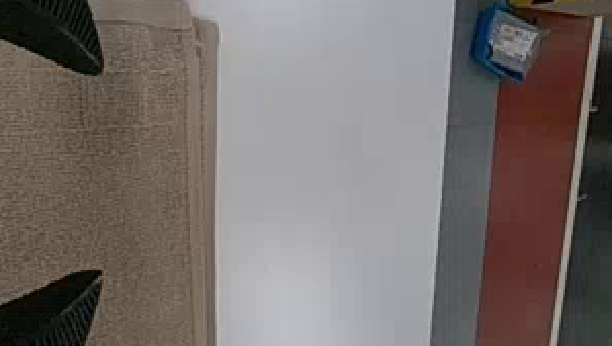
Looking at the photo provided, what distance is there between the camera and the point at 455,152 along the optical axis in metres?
1.909

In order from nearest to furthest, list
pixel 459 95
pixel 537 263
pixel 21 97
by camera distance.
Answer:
pixel 21 97, pixel 459 95, pixel 537 263

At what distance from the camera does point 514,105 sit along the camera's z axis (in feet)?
7.063

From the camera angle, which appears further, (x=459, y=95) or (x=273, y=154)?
(x=459, y=95)

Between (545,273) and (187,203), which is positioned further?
(545,273)

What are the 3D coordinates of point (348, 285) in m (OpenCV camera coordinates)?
(0.035, 0.094, 0.374)

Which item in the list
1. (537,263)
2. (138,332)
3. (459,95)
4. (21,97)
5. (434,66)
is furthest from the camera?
(537,263)

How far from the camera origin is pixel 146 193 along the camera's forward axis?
252 millimetres

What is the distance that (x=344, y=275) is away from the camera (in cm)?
36.8

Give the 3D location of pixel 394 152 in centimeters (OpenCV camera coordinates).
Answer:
(7.3, -1.7, 38.0)

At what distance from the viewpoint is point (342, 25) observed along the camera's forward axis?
32.4cm

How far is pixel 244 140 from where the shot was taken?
0.946ft

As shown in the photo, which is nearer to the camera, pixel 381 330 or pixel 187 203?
pixel 187 203

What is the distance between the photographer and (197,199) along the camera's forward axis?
0.897 ft

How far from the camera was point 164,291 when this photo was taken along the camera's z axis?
10.61 inches

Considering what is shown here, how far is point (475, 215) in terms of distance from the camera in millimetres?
2095

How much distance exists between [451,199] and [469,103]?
1.356ft

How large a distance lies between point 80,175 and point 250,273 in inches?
5.27

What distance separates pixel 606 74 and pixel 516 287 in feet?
4.598

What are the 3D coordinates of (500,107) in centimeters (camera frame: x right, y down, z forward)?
(87.6, -29.7, 207.2)

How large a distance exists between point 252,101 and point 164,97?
0.060 metres

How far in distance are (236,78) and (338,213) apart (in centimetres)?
13.7

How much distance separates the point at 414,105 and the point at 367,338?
0.688 ft
